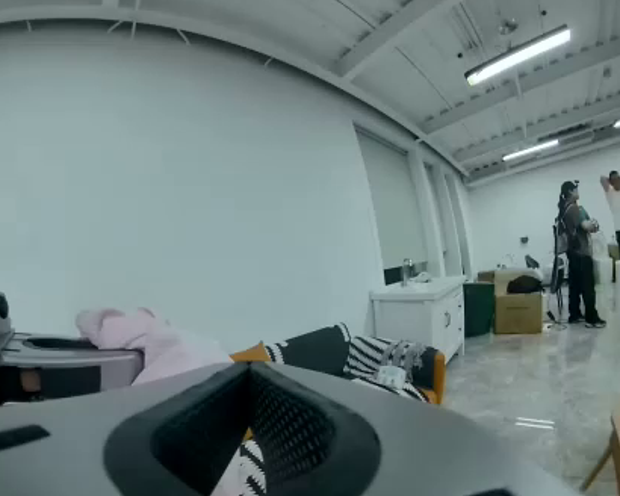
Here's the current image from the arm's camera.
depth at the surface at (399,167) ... 2.82 m.
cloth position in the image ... (138,336)
